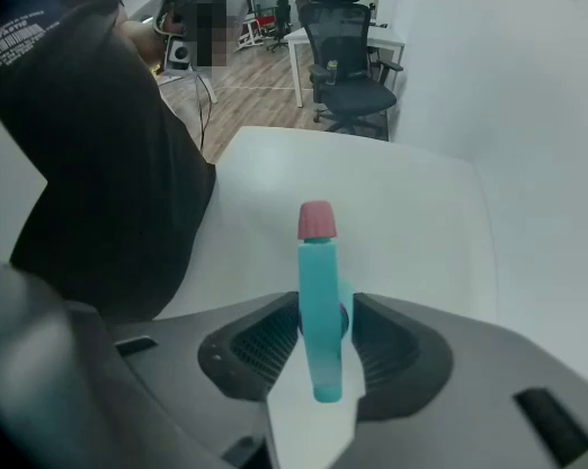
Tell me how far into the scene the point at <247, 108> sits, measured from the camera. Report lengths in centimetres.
I'd say 168 centimetres.

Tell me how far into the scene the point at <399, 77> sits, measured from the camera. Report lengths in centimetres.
I'd say 80 centimetres.

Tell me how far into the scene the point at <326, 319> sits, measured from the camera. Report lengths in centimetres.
I'd say 8 centimetres.

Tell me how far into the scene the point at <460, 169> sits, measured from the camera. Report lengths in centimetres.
I'd say 25 centimetres.

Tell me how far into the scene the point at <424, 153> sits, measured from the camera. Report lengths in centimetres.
I'd say 28 centimetres.

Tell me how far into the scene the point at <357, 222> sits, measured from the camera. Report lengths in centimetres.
I'd say 26 centimetres.

